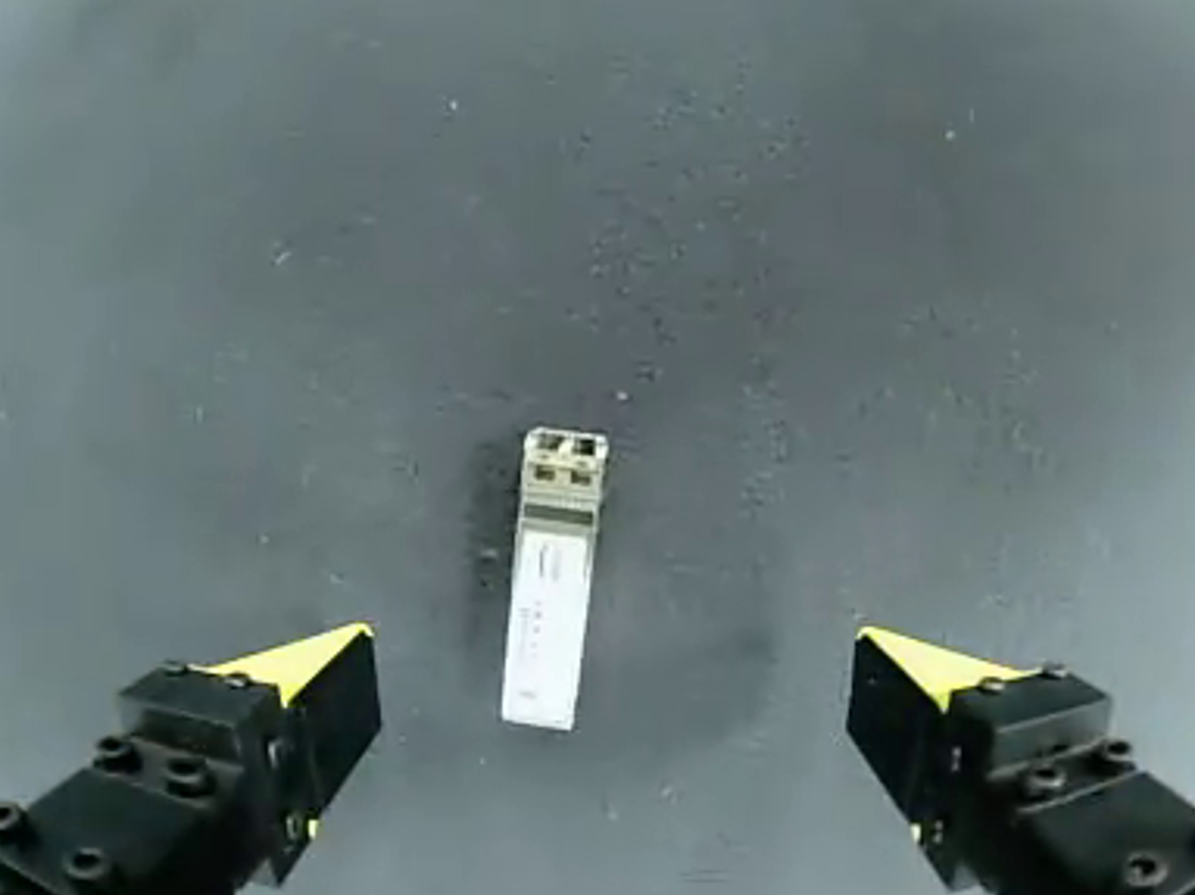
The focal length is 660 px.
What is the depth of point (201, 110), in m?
0.119
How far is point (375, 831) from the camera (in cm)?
11.4
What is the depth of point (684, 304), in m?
0.116
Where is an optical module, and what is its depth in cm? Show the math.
Location: (556, 622)
Edges: (512, 574), (590, 582)
Size in the image = sqrt((590 - 512)**2 + (582 - 574)**2) = 78 px
Actual size ~ 1.3 cm
Distance from the camera = focal length * actual size / size in the image = 660 * 1.3 / 78 = 11.0 cm
